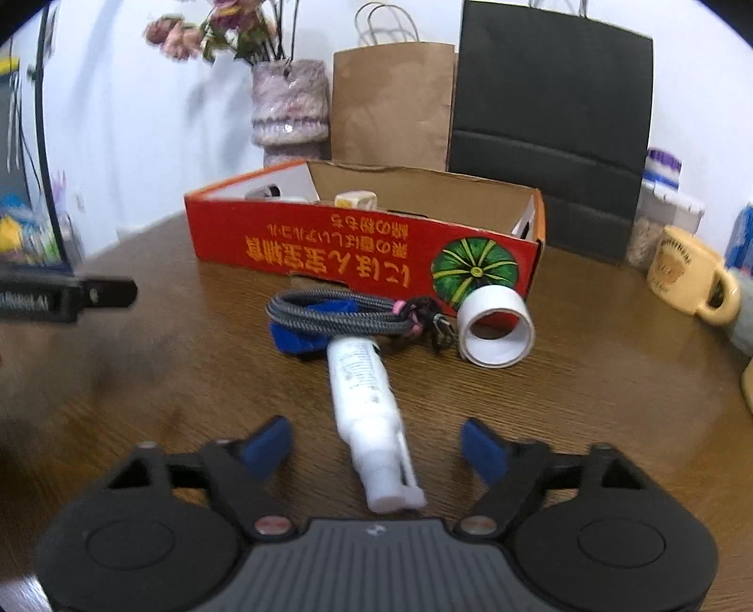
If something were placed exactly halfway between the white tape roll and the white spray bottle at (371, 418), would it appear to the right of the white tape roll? No.
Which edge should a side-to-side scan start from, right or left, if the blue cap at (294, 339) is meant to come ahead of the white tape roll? Left.
